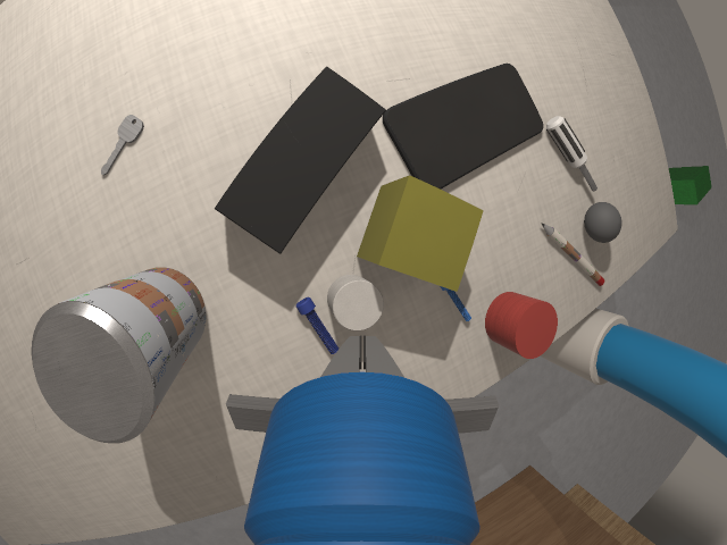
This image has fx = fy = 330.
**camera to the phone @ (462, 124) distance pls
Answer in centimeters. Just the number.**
24.3

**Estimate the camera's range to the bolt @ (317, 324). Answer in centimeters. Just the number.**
23.4

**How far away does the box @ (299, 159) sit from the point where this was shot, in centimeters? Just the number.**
18.7

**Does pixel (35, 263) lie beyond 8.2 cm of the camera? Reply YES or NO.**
YES

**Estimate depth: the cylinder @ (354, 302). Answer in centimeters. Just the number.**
21.9

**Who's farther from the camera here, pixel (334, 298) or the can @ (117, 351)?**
pixel (334, 298)

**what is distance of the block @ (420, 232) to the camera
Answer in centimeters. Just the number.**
19.5

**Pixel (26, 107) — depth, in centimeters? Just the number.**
15.3

